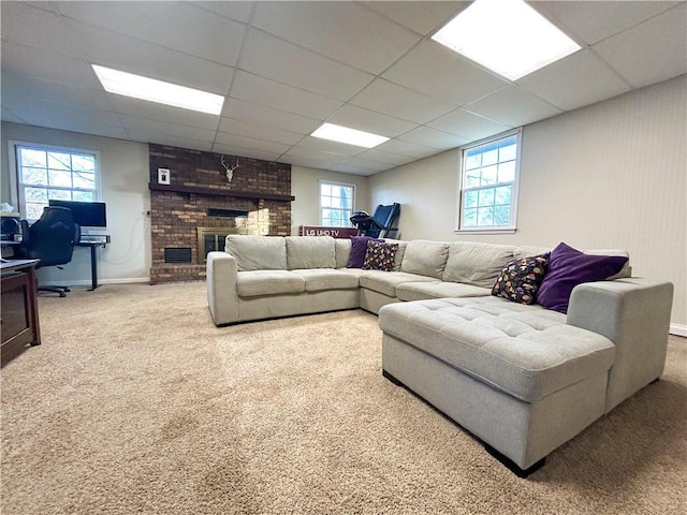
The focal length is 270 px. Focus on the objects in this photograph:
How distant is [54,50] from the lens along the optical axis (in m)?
2.25

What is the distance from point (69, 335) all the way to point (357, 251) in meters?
2.85

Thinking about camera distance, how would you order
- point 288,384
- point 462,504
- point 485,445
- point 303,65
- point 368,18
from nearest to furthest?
1. point 462,504
2. point 485,445
3. point 288,384
4. point 368,18
5. point 303,65

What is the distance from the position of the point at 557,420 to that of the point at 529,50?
2.70m

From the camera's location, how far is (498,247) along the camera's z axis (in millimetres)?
2492

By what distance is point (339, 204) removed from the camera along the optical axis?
6.58 meters

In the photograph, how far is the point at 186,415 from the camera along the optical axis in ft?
4.09

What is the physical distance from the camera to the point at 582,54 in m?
2.16

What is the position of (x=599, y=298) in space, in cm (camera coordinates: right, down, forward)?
(115, 19, 124)

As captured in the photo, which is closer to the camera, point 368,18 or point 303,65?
point 368,18

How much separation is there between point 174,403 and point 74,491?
1.53 ft

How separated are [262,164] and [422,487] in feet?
18.7

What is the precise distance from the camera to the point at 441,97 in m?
2.89

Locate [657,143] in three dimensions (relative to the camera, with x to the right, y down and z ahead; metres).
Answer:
(2.90, -1.06, 2.54)

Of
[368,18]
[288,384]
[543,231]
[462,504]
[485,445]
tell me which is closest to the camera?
[462,504]

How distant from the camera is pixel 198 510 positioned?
2.67ft

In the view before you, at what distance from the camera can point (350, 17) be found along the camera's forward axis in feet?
6.08

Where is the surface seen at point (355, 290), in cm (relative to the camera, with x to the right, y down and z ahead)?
(14, 37, 308)

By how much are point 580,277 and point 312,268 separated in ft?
8.13

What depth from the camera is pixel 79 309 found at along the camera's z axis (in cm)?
292

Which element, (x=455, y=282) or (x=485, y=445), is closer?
(x=485, y=445)

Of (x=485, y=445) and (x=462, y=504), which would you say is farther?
(x=485, y=445)

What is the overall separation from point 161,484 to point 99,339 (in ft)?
5.78
